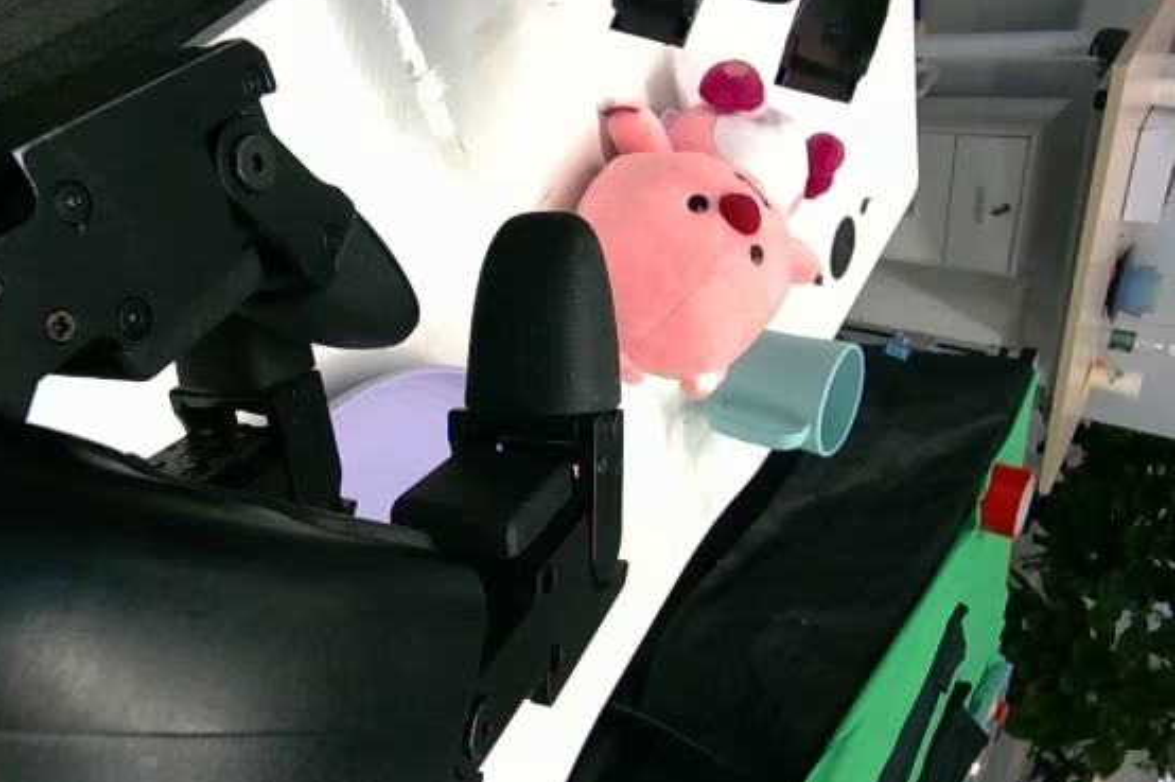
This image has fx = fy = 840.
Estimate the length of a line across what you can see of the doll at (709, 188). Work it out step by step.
True size ≈ 18.1 cm
Edges: (675, 377), (733, 62)
Size in the image = √((733 − 675)² + (377 − 62)²) = 320 px
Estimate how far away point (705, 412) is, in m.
0.635
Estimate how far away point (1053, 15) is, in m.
2.063
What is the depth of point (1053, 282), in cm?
211.8
